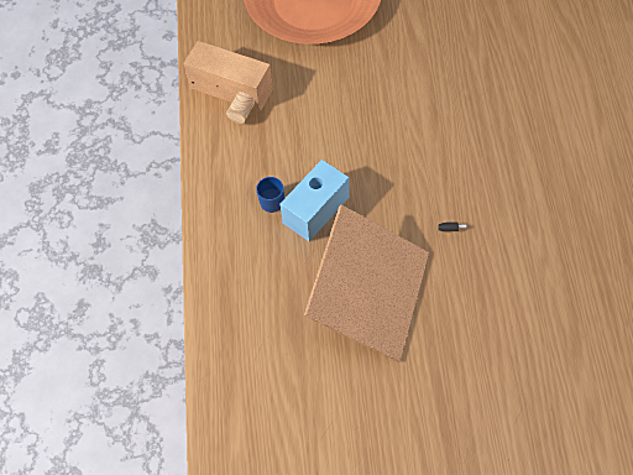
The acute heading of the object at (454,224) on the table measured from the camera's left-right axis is 2 degrees.
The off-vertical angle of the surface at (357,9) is 65 degrees.
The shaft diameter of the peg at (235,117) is 0.028 meters.
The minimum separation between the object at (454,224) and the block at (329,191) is 0.125 meters.
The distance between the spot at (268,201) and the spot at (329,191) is 0.081 meters.
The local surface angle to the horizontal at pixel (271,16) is 25 degrees.
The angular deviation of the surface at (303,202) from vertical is 90 degrees.
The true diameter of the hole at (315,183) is 0.018 meters.
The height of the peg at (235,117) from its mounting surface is 0.033 meters.
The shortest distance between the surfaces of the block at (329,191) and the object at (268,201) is 0.014 meters.
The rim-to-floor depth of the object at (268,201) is 0.028 meters.
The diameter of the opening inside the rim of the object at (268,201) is 0.033 meters.
